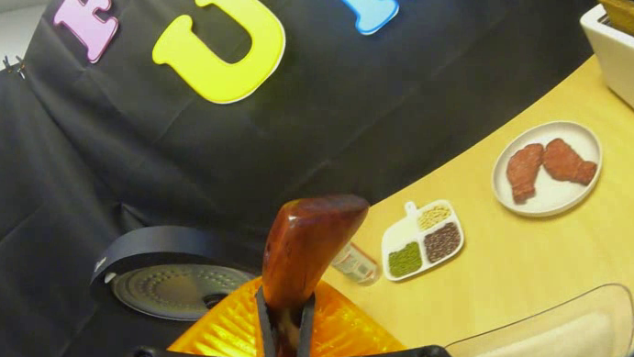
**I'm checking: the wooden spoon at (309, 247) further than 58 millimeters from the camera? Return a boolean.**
true

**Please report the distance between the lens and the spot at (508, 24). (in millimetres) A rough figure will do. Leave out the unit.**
533

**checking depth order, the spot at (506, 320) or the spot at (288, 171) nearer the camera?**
spot at (506, 320)

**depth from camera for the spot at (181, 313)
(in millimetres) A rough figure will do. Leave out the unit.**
357

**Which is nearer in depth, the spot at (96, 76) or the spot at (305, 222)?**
spot at (305, 222)

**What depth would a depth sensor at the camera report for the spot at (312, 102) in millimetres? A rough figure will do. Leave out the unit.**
704

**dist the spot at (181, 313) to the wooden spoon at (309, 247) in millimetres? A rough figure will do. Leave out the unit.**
376

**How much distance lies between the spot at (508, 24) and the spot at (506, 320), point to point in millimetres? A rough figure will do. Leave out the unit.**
727

